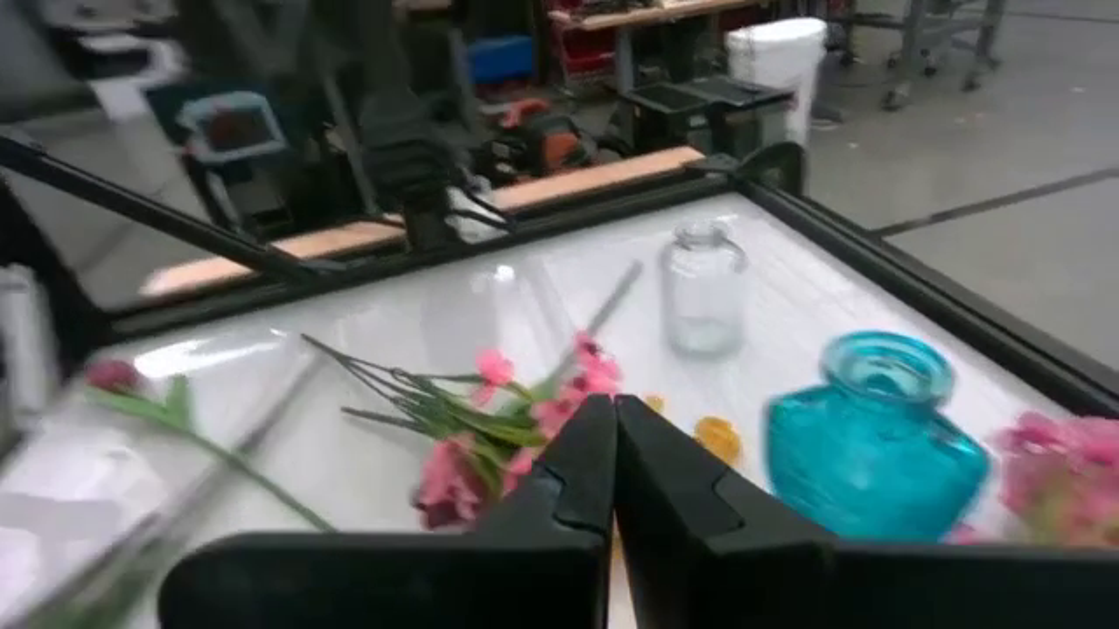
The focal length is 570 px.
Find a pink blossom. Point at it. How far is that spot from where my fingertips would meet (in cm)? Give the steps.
Where the fingertips would meet: pixel (617, 413), depth ≈ 10.9 cm
Pink blossom: pixel (451, 488), depth ≈ 32.0 cm
Ahead = object depth − fingertip depth = 32.0 − 10.9 = 21.1 cm
Right of the fingertips ≈ -7.3 cm
Down from the fingertips ≈ 7.9 cm
Straight-line distance = √(ahead² + right² + down²) = √(21.1² + (-7.3)² + 7.9²) = 23.7 cm
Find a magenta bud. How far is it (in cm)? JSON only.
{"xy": [111, 374], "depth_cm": 47.9}
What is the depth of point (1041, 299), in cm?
170.8
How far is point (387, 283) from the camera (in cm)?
60.0
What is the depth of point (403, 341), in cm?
50.5
